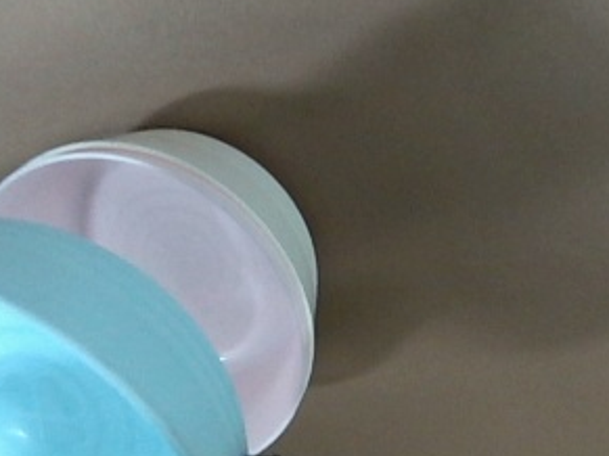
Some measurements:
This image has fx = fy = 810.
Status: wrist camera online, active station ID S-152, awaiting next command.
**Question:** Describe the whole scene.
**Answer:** Two round, bowl-like containers are at the lower left, one light blue and one whitish with a pale pink interior. The blue one overlaps the other in view. They are against a plain brownish surface with soft dark shadows, and the rest of the surface is bare.

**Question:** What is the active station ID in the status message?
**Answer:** S-152

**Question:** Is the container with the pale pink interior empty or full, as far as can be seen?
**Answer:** The visible part of its inside looks empty.

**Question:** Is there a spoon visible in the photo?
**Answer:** No, there isn't.

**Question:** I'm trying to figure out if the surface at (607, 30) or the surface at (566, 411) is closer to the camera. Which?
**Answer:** the surface at (607, 30)

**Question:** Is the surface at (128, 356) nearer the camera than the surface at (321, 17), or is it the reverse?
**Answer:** the surface at (128, 356)

